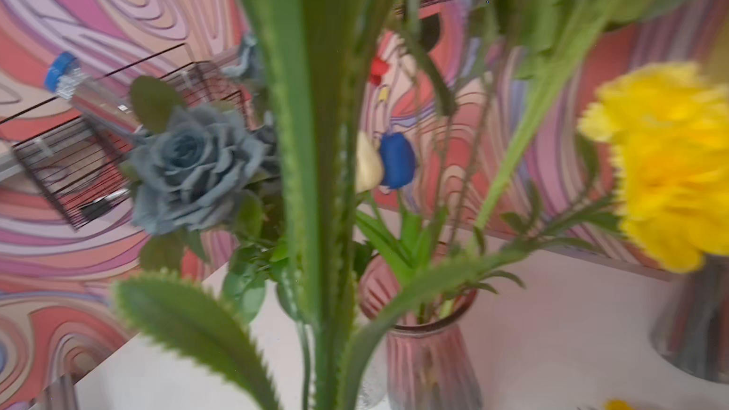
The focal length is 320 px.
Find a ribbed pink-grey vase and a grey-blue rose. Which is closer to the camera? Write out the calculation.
Ribbed pink-grey vase: at (433, 385), depth: about 30.4 cm
Grey-blue rose: at (197, 163), depth: about 21.0 cm
Compare the depths: 21.0 < 30.4
Closer to the camera: grey-blue rose
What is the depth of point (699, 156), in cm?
9.9
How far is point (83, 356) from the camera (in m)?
0.68
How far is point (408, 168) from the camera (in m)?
0.26
